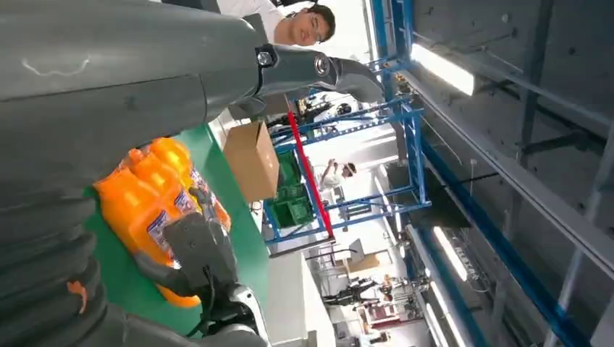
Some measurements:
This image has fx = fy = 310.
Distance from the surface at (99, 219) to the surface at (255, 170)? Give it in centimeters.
60.1 cm.
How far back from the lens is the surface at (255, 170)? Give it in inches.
39.2 in.
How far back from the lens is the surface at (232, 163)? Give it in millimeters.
983 mm.
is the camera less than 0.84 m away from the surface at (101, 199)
Yep.
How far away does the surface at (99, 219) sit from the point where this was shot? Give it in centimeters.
40.9 cm.
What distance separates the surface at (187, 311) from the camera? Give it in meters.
0.549 m.
